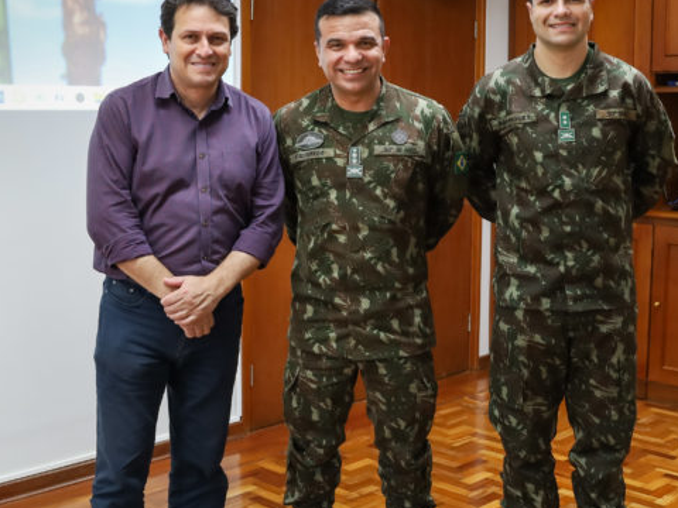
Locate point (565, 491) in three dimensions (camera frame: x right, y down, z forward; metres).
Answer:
(0.80, 0.84, 3.57)

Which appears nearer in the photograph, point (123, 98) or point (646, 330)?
point (123, 98)

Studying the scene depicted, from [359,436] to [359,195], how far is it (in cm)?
191

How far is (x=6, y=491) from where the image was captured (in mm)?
3430

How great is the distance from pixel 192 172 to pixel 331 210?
0.35 metres

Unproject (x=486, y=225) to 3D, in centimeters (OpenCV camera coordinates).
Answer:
(76, -15, 519)

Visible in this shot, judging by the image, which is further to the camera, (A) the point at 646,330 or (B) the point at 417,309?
(A) the point at 646,330

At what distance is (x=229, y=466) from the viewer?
3.79 metres

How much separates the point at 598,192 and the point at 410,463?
32.6 inches

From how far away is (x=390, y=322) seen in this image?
245 cm

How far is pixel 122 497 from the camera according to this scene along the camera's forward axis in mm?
2407

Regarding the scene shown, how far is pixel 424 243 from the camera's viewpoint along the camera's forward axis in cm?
257

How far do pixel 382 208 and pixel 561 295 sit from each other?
1.68 feet

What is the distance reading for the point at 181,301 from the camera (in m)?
2.29

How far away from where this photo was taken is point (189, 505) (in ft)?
8.47

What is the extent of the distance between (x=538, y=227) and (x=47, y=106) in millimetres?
1791

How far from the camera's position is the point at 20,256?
3412 millimetres

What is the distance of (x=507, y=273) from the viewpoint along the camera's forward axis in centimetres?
260

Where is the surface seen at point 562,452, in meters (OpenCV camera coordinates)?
(0.88, 0.78, 3.98)

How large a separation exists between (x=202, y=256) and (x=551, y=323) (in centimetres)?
89
